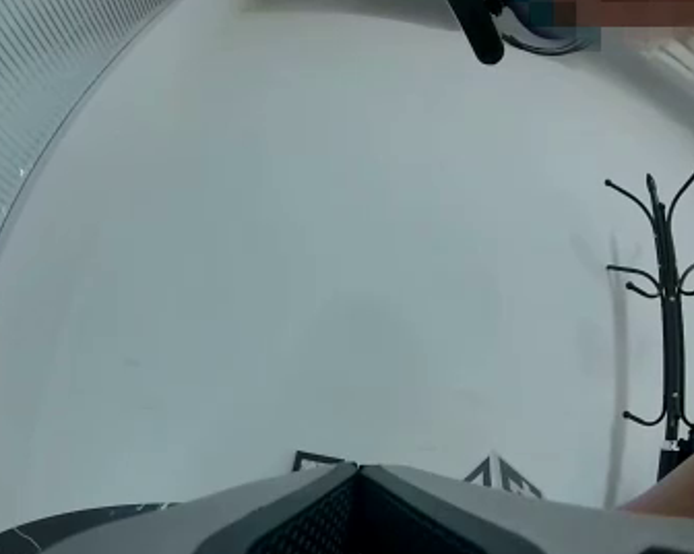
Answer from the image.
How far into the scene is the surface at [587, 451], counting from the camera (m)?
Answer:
0.627 m
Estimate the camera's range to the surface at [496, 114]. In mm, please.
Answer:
1057 mm
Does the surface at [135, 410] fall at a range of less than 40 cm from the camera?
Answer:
no
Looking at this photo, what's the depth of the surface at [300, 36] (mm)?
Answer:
1244 mm
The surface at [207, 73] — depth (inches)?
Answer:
45.4 in
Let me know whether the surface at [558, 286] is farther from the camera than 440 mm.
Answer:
yes
